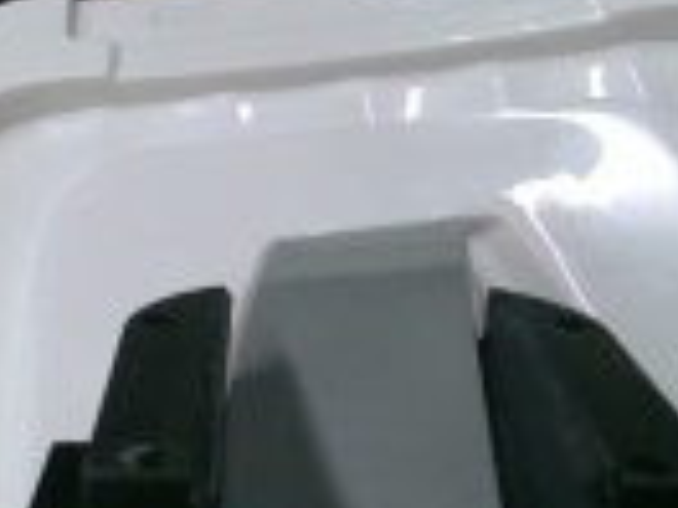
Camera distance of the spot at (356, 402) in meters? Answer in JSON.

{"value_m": 0.087}

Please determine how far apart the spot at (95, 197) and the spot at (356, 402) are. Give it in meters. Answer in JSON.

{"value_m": 0.089}

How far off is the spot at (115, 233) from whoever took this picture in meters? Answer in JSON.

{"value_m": 0.161}

